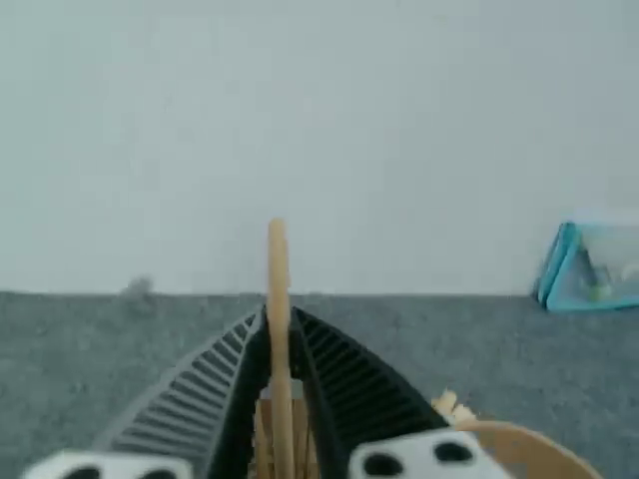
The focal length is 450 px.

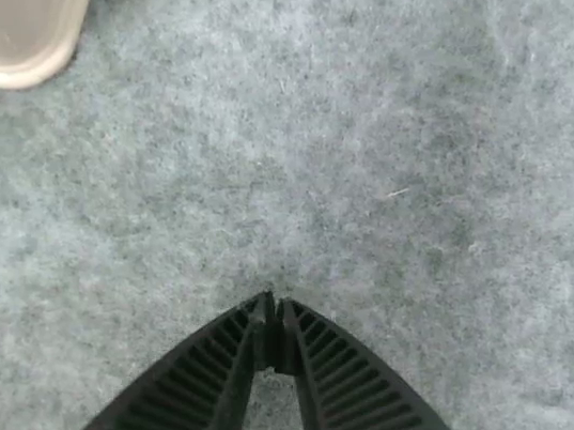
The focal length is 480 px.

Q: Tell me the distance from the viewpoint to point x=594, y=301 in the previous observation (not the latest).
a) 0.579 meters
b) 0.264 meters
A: a)
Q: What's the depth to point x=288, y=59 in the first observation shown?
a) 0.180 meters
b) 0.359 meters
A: b)
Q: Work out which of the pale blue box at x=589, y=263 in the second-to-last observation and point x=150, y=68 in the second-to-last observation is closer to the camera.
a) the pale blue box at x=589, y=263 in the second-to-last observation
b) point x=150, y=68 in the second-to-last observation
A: b)
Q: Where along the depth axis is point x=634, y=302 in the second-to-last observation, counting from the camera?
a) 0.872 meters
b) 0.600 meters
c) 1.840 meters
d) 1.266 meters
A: b)
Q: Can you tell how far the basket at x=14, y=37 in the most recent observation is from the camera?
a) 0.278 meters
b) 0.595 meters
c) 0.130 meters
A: c)
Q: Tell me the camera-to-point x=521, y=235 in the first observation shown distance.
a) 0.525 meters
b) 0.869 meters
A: a)
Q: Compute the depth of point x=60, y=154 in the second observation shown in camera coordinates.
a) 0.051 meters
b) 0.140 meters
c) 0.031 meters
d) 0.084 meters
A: b)
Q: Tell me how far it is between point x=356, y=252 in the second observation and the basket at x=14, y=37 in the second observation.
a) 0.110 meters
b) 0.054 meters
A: a)
